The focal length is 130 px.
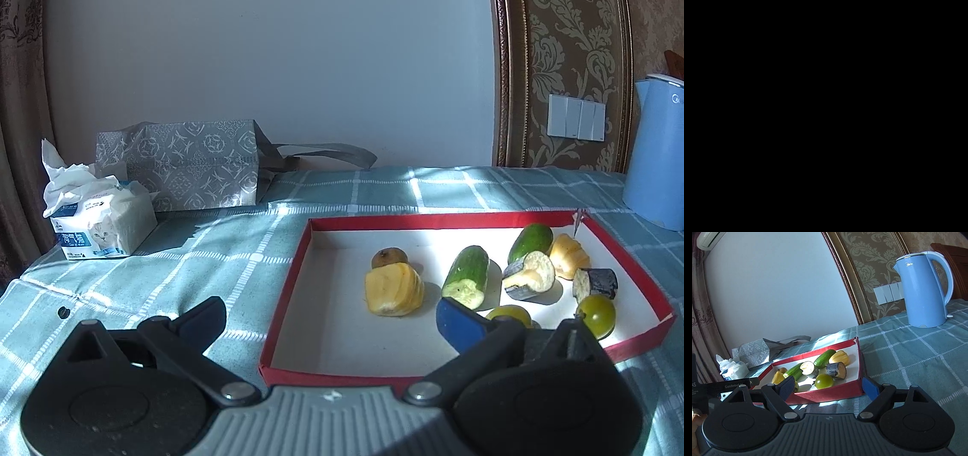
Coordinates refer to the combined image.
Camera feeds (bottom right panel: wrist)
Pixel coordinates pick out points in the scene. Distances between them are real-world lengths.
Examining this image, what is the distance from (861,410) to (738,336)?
115.6cm

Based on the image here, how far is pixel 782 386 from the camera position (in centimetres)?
10.1

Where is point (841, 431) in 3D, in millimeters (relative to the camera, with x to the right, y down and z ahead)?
(5, 36, 46)

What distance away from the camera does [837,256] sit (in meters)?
0.520

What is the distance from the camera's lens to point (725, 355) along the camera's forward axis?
39.42 inches

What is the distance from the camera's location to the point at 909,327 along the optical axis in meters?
0.361

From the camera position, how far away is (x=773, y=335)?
859 millimetres

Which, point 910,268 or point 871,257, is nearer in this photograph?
point 910,268

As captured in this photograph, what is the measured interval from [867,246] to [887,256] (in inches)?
4.48

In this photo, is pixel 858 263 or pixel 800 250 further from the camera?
pixel 800 250

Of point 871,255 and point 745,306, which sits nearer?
point 871,255

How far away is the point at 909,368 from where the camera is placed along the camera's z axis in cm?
20.5

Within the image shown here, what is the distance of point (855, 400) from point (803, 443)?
0.570ft

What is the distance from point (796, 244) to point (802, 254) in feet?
0.295

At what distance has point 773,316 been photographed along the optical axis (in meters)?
0.803

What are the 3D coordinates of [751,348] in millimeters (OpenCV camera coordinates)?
(-387, 9, 564)

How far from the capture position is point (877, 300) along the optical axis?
23.06 inches

